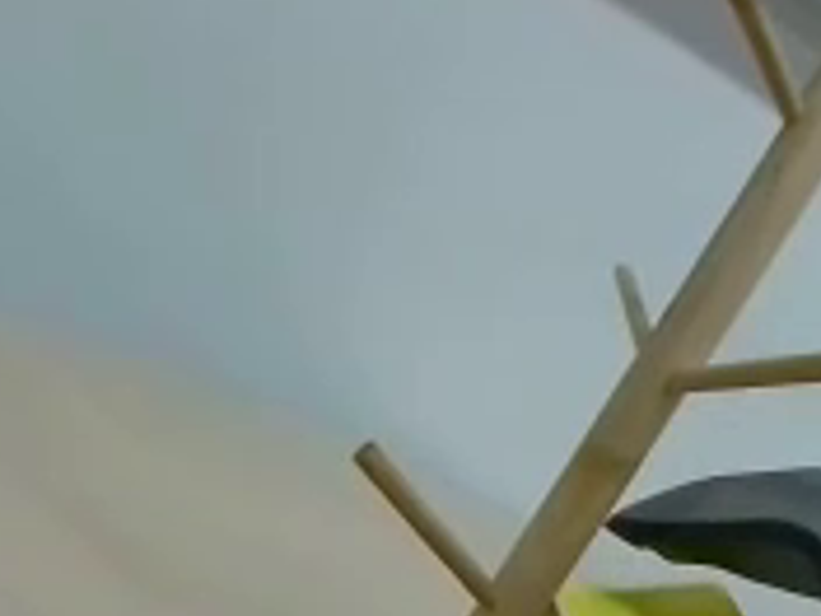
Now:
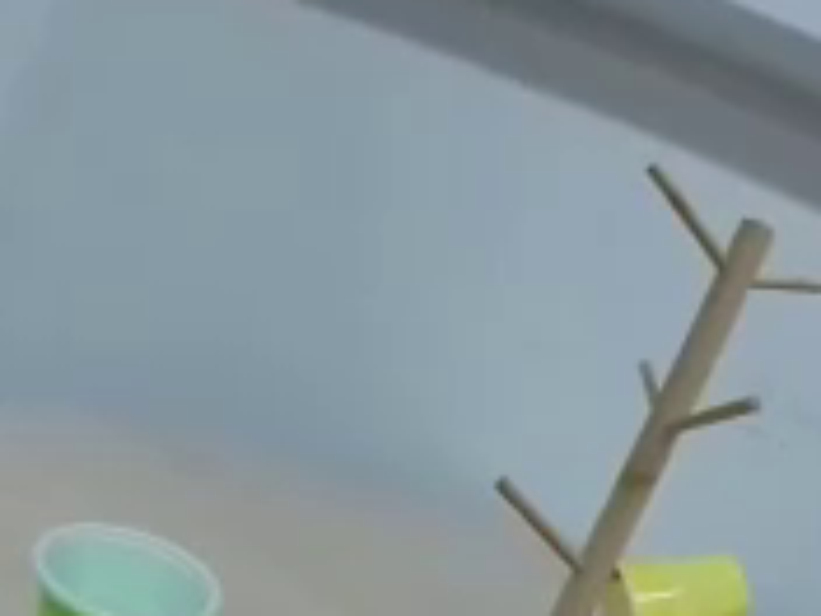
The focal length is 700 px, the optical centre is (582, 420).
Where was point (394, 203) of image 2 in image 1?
[306, 56]
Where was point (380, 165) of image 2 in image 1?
[296, 9]
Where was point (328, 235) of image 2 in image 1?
[222, 87]
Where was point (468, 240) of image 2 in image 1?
[391, 111]
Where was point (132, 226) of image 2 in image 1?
out of view
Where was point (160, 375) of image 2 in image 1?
[7, 242]
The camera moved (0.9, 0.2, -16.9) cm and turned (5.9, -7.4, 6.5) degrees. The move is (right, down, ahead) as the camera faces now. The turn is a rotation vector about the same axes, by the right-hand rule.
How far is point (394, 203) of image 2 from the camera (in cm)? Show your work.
In image 1: (306, 56)
Lens distortion: too large to triangulate
Depth by eye ≈ 102.2 cm
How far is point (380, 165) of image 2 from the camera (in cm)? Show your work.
In image 1: (296, 9)
Lens distortion: too large to triangulate
Depth by eye ≈ 102.4 cm
